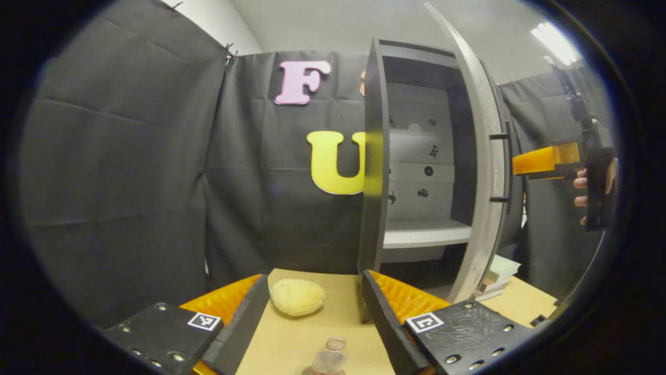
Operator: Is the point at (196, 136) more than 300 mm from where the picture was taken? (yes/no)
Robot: yes
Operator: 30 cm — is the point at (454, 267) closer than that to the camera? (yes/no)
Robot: no
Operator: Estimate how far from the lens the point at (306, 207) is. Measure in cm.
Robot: 90.0 cm
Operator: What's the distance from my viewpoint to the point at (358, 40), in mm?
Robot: 1898 mm
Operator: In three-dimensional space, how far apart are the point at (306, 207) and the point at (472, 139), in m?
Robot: 0.762 m
